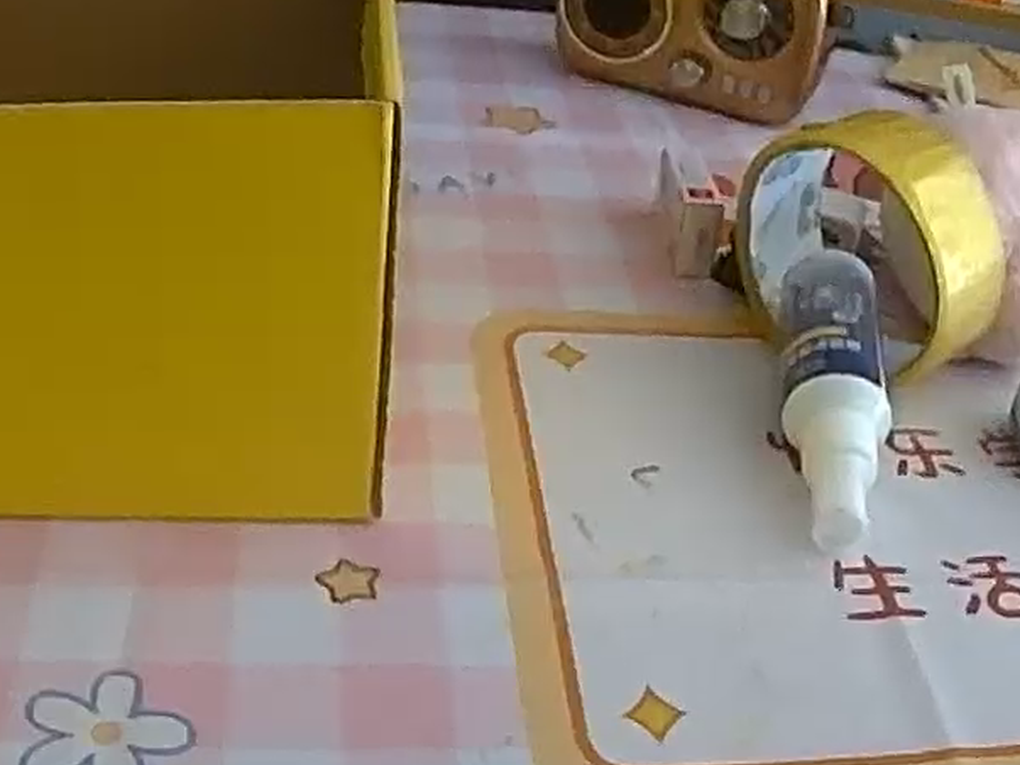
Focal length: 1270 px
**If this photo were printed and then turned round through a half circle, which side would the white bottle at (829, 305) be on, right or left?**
left

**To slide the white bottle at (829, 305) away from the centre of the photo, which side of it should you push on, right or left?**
left

